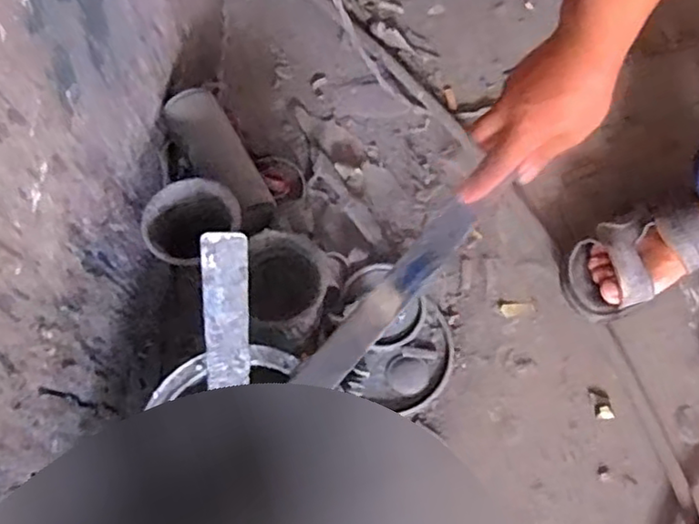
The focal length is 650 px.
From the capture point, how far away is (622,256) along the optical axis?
2.324 feet

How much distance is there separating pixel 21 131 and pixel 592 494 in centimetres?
63.5

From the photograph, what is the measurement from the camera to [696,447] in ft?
2.251

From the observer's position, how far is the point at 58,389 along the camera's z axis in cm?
57.1

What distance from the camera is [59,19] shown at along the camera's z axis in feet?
1.749

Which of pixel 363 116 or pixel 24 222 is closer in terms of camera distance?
pixel 24 222

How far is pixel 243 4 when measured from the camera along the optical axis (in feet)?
2.968

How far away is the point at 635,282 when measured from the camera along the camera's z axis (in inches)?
27.27

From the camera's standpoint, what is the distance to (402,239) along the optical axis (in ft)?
2.517

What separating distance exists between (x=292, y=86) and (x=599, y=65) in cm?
48.4

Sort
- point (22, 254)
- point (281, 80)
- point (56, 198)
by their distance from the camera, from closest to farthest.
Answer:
point (22, 254) → point (56, 198) → point (281, 80)

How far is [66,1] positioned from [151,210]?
198mm

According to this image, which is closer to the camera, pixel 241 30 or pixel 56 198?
pixel 56 198

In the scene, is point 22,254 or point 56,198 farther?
point 56,198

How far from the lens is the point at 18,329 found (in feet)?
1.643

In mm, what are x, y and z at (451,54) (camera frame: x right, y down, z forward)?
(140, -278, 879)

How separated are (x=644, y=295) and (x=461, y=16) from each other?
18.07 inches

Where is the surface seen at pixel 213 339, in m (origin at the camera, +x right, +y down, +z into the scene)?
(-0.105, 0.061, 0.508)

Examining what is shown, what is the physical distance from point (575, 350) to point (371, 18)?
515 millimetres

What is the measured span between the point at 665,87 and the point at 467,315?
41.5cm

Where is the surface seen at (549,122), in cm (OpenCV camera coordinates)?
(15.2, -10.5, 48.8)

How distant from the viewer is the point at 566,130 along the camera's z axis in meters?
0.492

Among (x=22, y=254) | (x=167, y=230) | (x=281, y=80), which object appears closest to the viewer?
(x=22, y=254)
